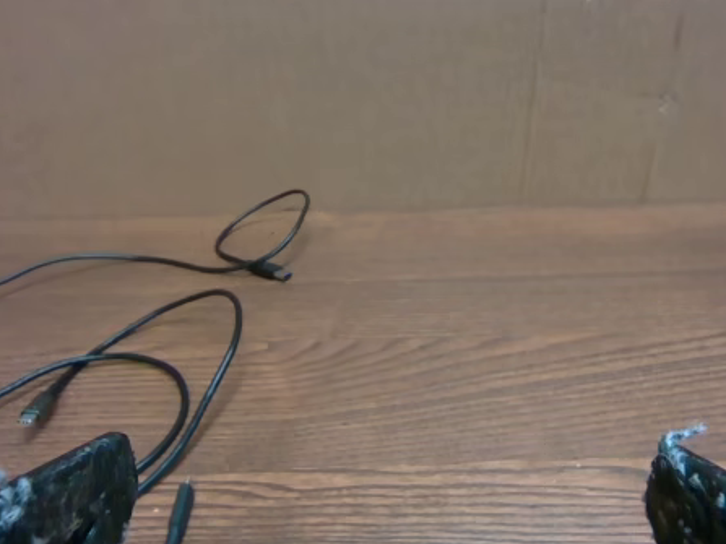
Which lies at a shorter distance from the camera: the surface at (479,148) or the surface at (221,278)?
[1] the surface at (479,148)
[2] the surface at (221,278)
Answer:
2
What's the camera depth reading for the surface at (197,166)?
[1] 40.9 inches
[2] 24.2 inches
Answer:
2
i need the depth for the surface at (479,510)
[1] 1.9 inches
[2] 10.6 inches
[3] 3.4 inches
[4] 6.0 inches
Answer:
2
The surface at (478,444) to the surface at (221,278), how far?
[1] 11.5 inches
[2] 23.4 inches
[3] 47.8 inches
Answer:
1
